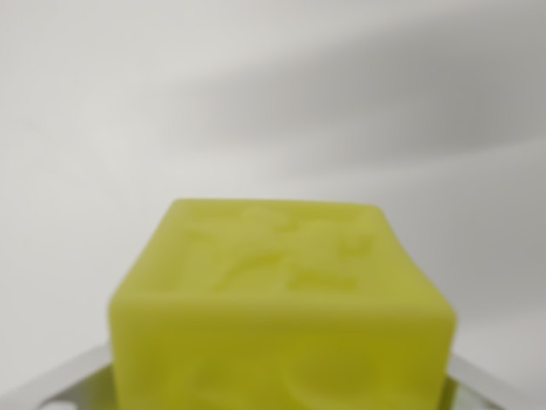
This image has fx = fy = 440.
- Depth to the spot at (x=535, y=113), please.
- approx. 28.5 centimetres
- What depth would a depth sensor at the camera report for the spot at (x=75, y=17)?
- approx. 27.5 centimetres
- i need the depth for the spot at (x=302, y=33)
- approx. 27.4 centimetres
